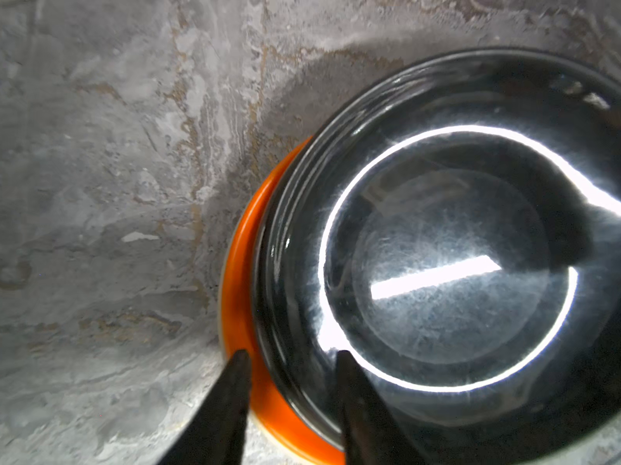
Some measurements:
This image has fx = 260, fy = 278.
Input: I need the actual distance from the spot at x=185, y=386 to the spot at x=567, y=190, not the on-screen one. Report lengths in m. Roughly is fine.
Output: ~0.20 metres
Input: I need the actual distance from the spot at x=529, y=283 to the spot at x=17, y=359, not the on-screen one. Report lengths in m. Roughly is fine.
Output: ~0.24 metres
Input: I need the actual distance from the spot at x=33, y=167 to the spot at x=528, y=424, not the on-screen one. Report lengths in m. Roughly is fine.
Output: ~0.24 metres
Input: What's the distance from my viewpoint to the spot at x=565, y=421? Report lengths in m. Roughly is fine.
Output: ~0.13 metres
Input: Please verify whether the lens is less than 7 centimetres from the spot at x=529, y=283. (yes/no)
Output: No
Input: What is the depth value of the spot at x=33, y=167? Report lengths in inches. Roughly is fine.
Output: ~4 inches
